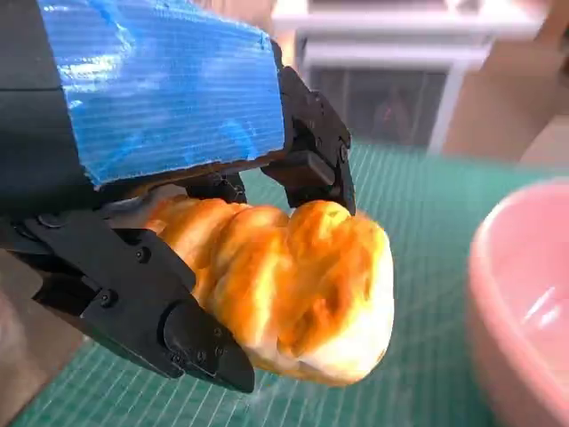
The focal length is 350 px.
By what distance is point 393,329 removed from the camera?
24.0 cm

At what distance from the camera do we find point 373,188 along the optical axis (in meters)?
0.37

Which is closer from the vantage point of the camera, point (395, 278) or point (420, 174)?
point (395, 278)

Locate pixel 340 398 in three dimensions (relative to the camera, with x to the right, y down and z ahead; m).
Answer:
(0.033, 0.108, 0.204)

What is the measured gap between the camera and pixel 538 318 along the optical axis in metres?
0.23

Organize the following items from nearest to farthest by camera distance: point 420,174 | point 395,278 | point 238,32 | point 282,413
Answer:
point 238,32 < point 282,413 < point 395,278 < point 420,174

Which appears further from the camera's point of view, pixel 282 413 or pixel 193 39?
pixel 282 413

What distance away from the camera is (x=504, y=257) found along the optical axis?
0.21 m

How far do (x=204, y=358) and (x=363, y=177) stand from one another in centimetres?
32.5

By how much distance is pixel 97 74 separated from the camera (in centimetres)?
5.7

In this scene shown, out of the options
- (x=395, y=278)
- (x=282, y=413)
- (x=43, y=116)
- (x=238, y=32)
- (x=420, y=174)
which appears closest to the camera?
(x=43, y=116)

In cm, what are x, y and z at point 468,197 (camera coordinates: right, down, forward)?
(19.0, -1.9, 35.6)

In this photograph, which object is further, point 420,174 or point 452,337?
point 420,174

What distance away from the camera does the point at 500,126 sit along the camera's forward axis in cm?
181.2

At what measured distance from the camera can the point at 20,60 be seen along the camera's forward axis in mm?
51

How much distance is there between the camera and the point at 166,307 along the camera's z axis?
0.08 meters

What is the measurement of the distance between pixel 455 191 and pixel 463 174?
0.04 m

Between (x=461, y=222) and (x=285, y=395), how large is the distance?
227 millimetres

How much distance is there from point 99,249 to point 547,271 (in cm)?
26.8

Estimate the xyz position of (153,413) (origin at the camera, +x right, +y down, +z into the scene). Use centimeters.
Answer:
(-7.5, 11.4, 19.9)

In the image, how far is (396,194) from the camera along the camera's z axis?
0.36m

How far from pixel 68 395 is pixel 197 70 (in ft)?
0.74
